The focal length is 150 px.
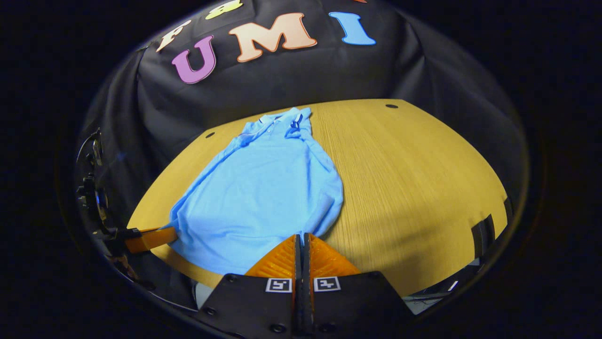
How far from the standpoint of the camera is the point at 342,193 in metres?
0.214

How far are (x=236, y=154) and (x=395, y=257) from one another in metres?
0.428

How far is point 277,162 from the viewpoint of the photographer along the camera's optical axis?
0.319 m

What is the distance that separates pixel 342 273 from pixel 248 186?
247 millimetres

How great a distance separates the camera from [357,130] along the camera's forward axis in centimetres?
36.1

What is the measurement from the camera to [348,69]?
1.614 ft

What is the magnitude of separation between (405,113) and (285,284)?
1.971ft

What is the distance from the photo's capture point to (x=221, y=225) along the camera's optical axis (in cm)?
21.3

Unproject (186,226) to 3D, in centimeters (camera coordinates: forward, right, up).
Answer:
(21.7, -23.0, -12.0)

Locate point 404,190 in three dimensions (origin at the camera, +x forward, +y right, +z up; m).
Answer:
(0.193, 0.161, -0.031)

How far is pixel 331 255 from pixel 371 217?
0.342ft

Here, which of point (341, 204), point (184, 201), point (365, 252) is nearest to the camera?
point (365, 252)

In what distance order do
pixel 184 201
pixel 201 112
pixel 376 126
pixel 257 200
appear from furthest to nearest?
pixel 201 112 → pixel 376 126 → pixel 184 201 → pixel 257 200

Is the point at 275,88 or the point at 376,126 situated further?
the point at 275,88

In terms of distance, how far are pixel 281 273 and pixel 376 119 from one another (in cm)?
47.7

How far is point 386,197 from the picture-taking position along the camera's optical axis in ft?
0.641

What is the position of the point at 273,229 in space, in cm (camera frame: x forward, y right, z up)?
(19.7, -3.9, -8.9)

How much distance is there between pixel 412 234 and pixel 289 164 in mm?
262

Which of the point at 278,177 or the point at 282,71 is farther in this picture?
the point at 282,71

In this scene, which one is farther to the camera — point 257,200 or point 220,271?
point 257,200

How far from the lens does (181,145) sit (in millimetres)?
706

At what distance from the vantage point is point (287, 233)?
188 mm

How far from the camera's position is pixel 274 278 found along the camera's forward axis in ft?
0.216
